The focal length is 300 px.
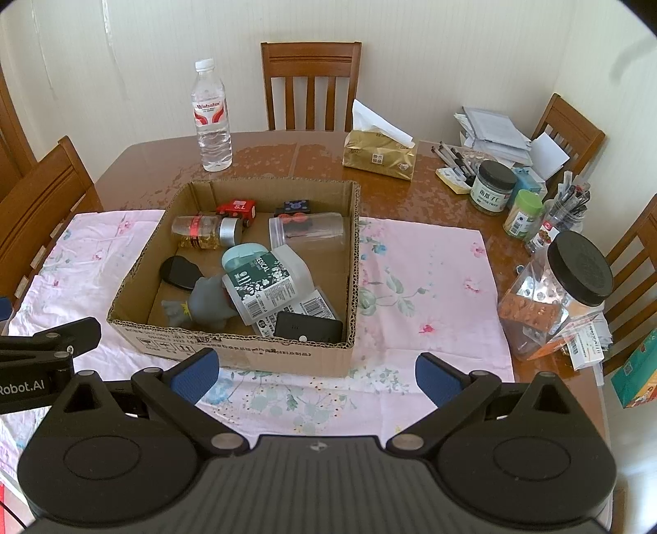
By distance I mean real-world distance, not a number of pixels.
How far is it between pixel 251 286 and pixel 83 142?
1.79m

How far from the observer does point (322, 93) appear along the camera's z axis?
106.7 cm

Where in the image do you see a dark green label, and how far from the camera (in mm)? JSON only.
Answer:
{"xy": [265, 284], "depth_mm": 295}

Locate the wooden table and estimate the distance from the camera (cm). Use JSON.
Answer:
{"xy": [262, 156], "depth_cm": 57.4}

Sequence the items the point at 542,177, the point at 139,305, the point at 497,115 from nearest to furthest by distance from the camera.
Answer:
1. the point at 139,305
2. the point at 542,177
3. the point at 497,115

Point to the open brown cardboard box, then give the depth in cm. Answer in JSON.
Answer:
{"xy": [246, 353], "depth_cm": 27.0}

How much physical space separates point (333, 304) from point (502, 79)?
133.5 cm

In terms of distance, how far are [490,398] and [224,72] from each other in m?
1.41

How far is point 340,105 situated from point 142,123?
0.98 m

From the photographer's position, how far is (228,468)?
0.05 m

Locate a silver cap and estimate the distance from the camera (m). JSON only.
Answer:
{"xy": [230, 232], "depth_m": 0.366}

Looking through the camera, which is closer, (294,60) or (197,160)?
(197,160)

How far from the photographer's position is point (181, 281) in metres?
0.35

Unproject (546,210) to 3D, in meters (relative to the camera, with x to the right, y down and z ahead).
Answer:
(0.358, -0.111, 0.372)

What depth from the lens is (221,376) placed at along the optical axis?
0.31 m

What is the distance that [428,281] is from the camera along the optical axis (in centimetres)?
38.5

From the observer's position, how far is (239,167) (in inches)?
21.67

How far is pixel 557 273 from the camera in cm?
23.7

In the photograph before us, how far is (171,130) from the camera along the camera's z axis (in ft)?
4.10

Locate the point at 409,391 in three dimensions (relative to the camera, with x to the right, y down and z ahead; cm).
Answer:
(9.6, 11.5, 29.8)

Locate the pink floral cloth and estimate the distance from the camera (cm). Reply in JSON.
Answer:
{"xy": [427, 288], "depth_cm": 37.9}

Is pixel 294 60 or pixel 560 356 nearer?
pixel 560 356
